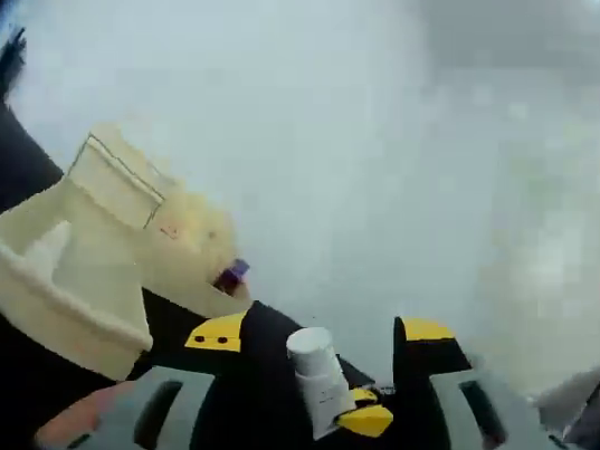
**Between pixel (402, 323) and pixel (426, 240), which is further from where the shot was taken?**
Pixel (426, 240).

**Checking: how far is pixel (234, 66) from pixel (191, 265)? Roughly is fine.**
446 millimeters.

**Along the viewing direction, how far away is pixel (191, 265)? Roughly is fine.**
370 millimeters.

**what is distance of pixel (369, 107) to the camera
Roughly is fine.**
757 millimeters.

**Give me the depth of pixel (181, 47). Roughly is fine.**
359 millimeters.

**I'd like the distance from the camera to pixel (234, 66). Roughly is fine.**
451 millimeters.

